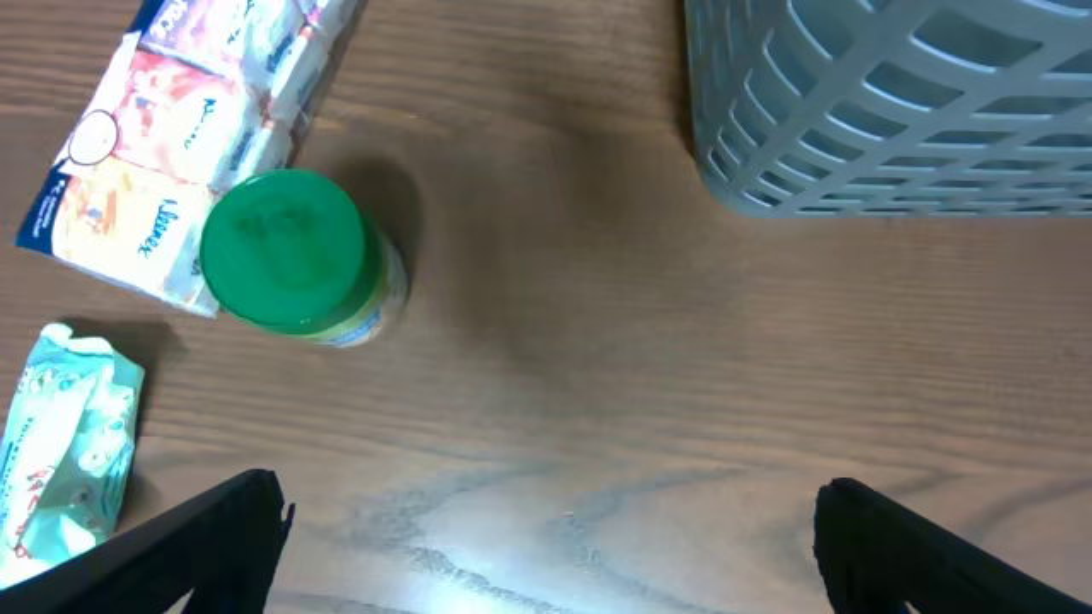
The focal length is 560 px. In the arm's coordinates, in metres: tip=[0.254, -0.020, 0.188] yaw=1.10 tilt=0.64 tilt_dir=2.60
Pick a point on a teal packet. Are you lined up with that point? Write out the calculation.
Teal packet: at (70, 432)
Spot straight below the gripper: (529, 442)
Offset right in the image ≈ -0.206 m
Offset up in the image ≈ 0.005 m
Image right, in the arm's axes = (cos(yaw), sin(yaw)) = (cos(1.10), sin(1.10)) = (0.454, 0.891)
Image up, in the arm's axes = (-sin(yaw), cos(yaw)) = (-0.891, 0.454)
Move = offset right * image right + offset up * image up = -0.206 * (0.454, 0.891) + 0.005 * (-0.891, 0.454) = (-0.098, -0.181) m
Goal = tip + move = (0.254, -0.020) + (-0.098, -0.181) = (0.156, -0.201) m
Length of the move = sqrt((-0.098)^2 + (-0.181)^2) = 0.206 m
Lined up (within 0.02 m)? 0.206 >= 0.02, so no
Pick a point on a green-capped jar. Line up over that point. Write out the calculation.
Green-capped jar: at (301, 263)
Spot straight below the gripper: (529, 442)
Offset right in the image ≈ -0.094 m
Offset up in the image ≈ 0.074 m
Image right, in the arm's axes = (cos(yaw), sin(yaw)) = (cos(1.10), sin(1.10)) = (0.454, 0.891)
Image up, in the arm's axes = (-sin(yaw), cos(yaw)) = (-0.891, 0.454)
Move = offset right * image right + offset up * image up = -0.094 * (0.454, 0.891) + 0.074 * (-0.891, 0.454) = (-0.109, -0.050) m
Goal = tip + move = (0.254, -0.020) + (-0.109, -0.050) = (0.145, -0.070) m
Length of the move = sqrt((-0.109)^2 + (-0.050)^2) = 0.120 m
Already lined up (within 0.02 m)? 0.120 >= 0.02, so no
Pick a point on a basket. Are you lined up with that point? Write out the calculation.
Basket: at (889, 108)
Spot straight below the gripper: (529, 442)
Offset right in the image ≈ 0.099 m
Offset up in the image ≈ 0.102 m
Image right, in the arm's axes = (cos(yaw), sin(yaw)) = (cos(1.10), sin(1.10)) = (0.454, 0.891)
Image up, in the arm's axes = (-sin(yaw), cos(yaw)) = (-0.891, 0.454)
Move = offset right * image right + offset up * image up = 0.099 * (0.454, 0.891) + 0.102 * (-0.891, 0.454) = (-0.046, 0.135) m
Goal = tip + move = (0.254, -0.020) + (-0.046, 0.135) = (0.208, 0.115) m
Length of the move = sqrt((-0.046)^2 + 0.135^2) = 0.143 m
Lined up (within 0.02 m)? 0.143 >= 0.02, so no
